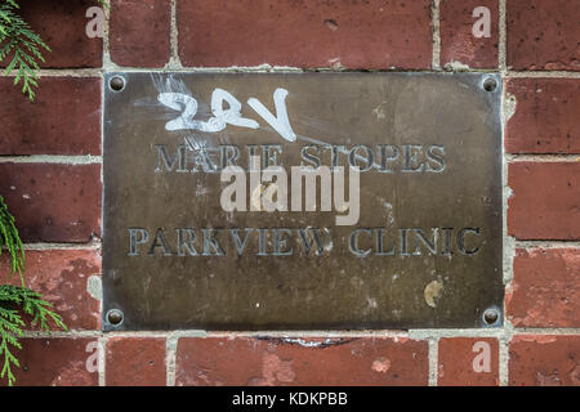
Input: What's your best estimate of how long the metal plaque is in metres? Number only.
Output: 0.33
Input: Estimate the actual length of the red brick at (302, 361). Give it in metres. Number only.
Output: 0.21
